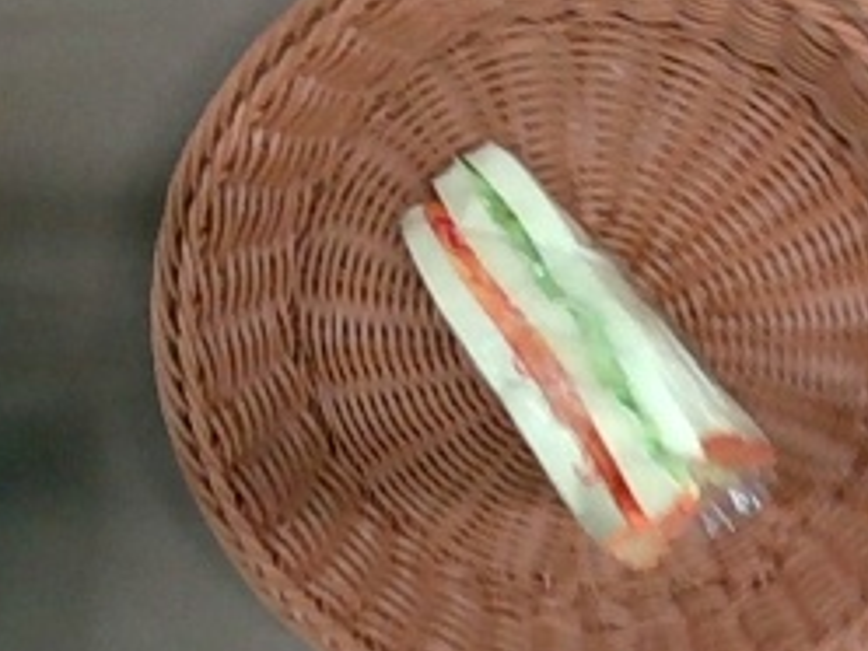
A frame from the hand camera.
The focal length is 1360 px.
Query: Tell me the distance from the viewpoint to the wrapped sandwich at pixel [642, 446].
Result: 39.3 cm.
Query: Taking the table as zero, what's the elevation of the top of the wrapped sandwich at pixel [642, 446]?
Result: 13.1 cm.
